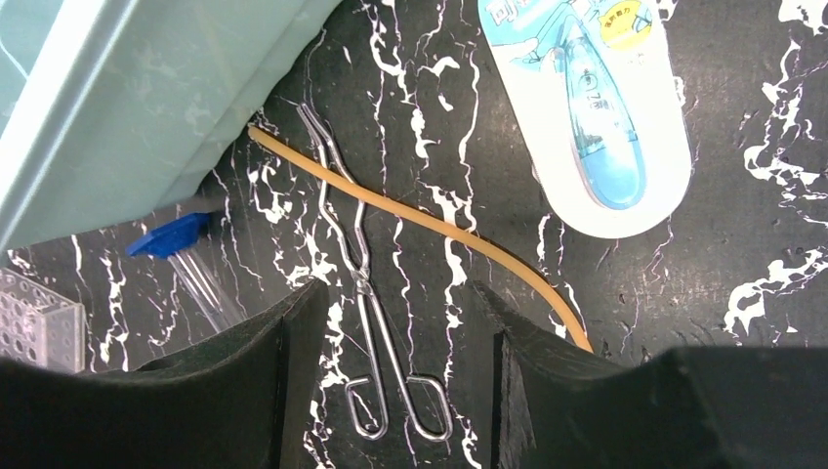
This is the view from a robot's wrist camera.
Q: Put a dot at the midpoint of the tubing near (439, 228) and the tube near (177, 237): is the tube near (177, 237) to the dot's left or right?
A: Left.
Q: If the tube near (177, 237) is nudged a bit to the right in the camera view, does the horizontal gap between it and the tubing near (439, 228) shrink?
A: Yes.
